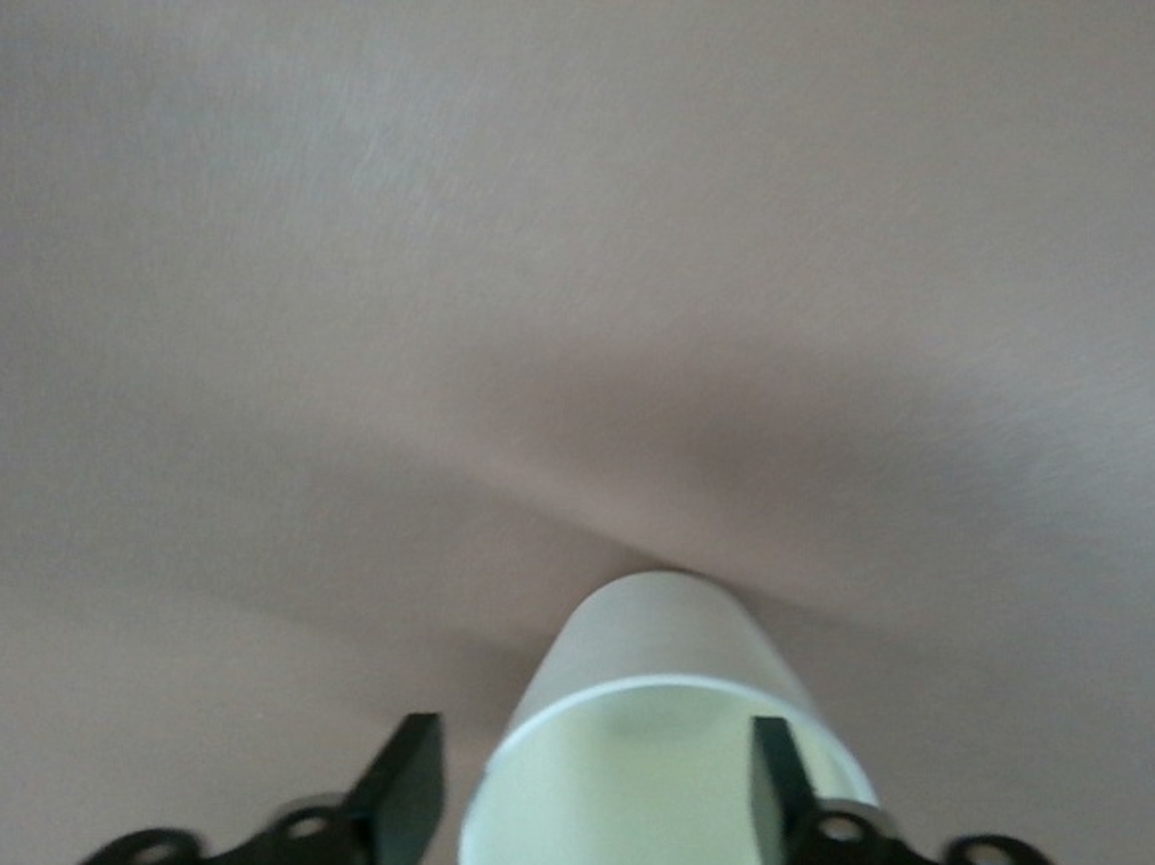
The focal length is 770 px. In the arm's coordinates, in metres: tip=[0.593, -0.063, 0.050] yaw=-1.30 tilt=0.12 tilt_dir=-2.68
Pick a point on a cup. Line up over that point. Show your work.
Cup: at (657, 637)
Spot straight below the gripper: (601, 659)
Error right in the picture ≈ 0.014 m
Error up in the picture ≈ 0.033 m
Picture right, in the arm's axes = (cos(yaw), sin(yaw)) = (cos(-1.30), sin(-1.30)) = (0.267, -0.964)
Picture up, in the arm's axes = (-sin(yaw), cos(yaw)) = (0.964, 0.267)
Move = error right * picture right + error up * picture up = 0.014 * (0.267, -0.964) + 0.033 * (0.964, 0.267) = (0.036, -0.005) m
New position = tip + move = (0.593, -0.063) + (0.036, -0.005) = (0.629, -0.068) m
Distance to move = sqrt(0.036^2 + (-0.005)^2) = 0.036 m
Lined up before the move (within 0.02 m)? 0.036 >= 0.02, so no
